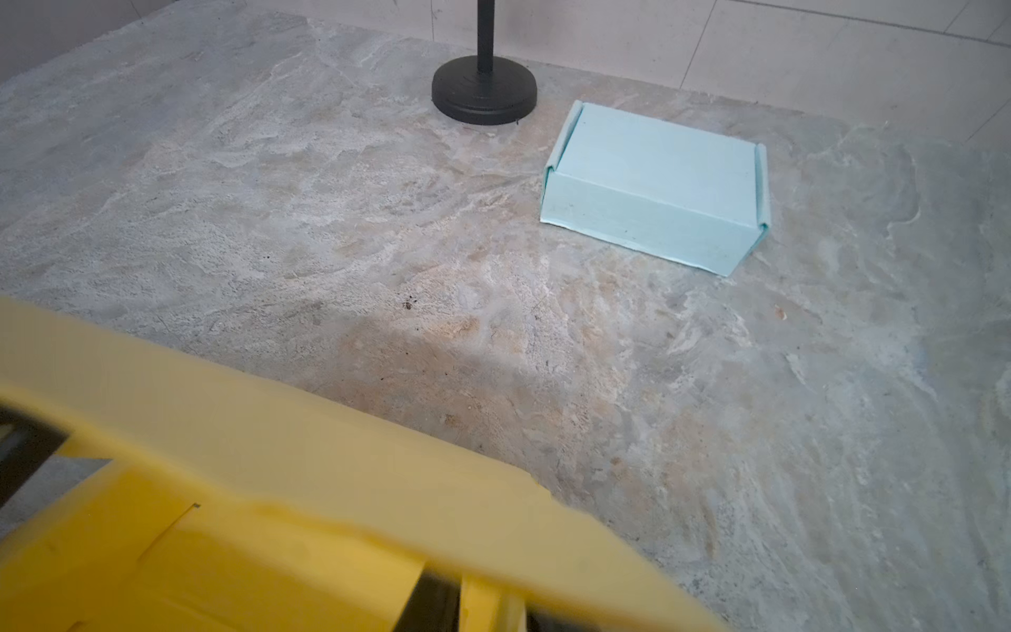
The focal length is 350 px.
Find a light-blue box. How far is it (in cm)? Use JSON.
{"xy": [661, 187], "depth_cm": 25.6}
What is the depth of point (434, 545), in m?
0.075
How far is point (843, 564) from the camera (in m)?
0.175
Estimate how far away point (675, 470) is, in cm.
19.5
